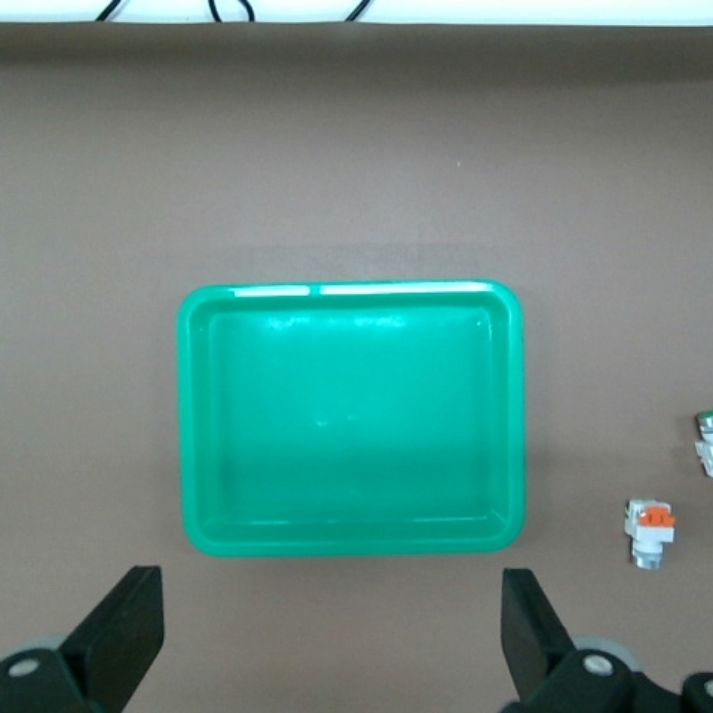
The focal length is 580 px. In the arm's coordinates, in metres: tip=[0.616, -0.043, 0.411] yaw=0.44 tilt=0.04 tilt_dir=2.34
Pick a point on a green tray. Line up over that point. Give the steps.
Green tray: pixel (354, 412)
Going straight down, the gripper lands at: (365, 403)
Error right in the image ≈ -0.012 m
Error up in the image ≈ -0.009 m
Image right, in the arm's axes = (cos(yaw), sin(yaw)) = (cos(0.44), sin(0.44)) = (0.905, 0.426)
Image up, in the arm's axes = (-sin(yaw), cos(yaw)) = (-0.426, 0.905)
Move = error right · image right + error up · image up = -0.012 · (0.905, 0.426) + (-0.009) · (-0.426, 0.905) = (-0.007, -0.013) m
New position = tip + move = (0.616, -0.043) + (-0.007, -0.013) = (0.609, -0.056) m
Length of the move = √((-0.007)² + (-0.013)²) = 0.015 m
Lined up before the move (within 0.02 m)? 0.015 < 0.02, so yes
